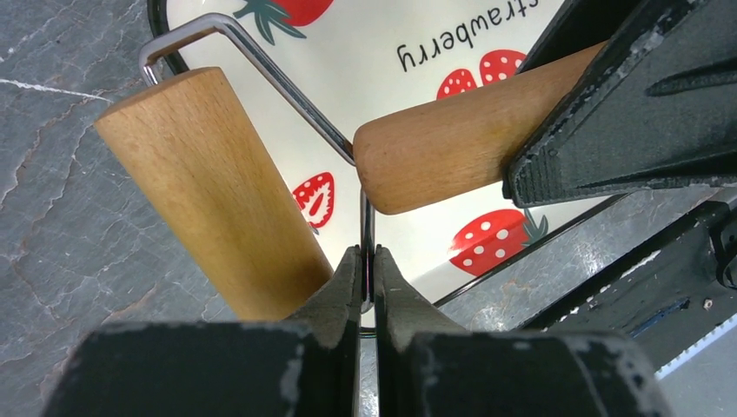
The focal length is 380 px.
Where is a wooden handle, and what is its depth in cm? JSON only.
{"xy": [177, 132], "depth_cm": 10.1}
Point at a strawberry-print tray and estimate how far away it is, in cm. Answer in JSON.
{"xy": [377, 56], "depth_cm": 24.0}
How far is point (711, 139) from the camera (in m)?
0.083
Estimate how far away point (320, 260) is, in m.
0.136
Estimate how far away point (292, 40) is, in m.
0.227
